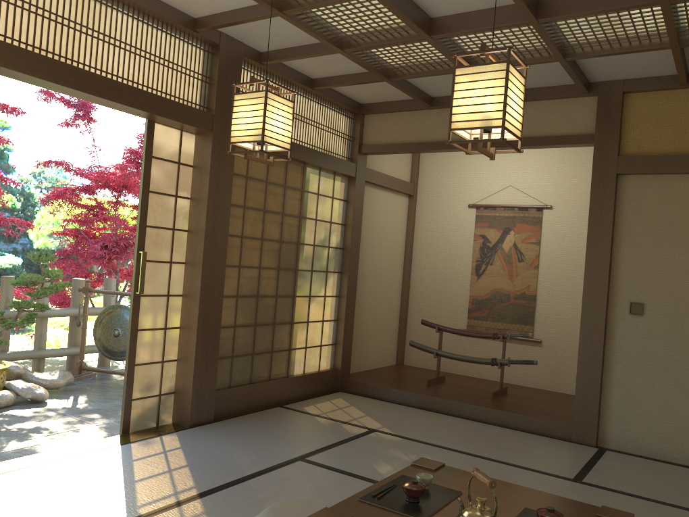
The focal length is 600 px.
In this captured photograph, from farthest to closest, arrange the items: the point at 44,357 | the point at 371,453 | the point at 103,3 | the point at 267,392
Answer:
1. the point at 44,357
2. the point at 267,392
3. the point at 371,453
4. the point at 103,3

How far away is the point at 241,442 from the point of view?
166 inches

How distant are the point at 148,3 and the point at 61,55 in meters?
0.73

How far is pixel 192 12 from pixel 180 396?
281 cm

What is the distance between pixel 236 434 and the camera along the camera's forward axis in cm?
441

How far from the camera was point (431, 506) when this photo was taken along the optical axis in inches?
96.9

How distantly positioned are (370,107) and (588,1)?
2898 millimetres

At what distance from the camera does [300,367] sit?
19.0ft

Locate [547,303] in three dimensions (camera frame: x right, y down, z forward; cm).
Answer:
(220, 49, 651)

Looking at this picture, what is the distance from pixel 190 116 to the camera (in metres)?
4.33

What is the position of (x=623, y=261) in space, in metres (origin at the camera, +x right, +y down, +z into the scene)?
(2.27, 0.03, 4.87)

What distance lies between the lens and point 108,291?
6.27m

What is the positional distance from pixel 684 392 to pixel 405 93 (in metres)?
3.36

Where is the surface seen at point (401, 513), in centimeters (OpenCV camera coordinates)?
(23, 101, 237)

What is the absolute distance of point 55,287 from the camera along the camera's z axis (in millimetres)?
5646

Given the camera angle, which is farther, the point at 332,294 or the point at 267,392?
the point at 332,294

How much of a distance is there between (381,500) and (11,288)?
509 cm

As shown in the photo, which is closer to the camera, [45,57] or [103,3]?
[45,57]

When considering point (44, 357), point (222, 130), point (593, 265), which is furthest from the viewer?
point (44, 357)

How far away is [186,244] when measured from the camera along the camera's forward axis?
463cm

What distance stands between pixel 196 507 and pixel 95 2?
10.0 ft

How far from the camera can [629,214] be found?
16.0 feet

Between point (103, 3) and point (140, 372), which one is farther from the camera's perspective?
point (140, 372)
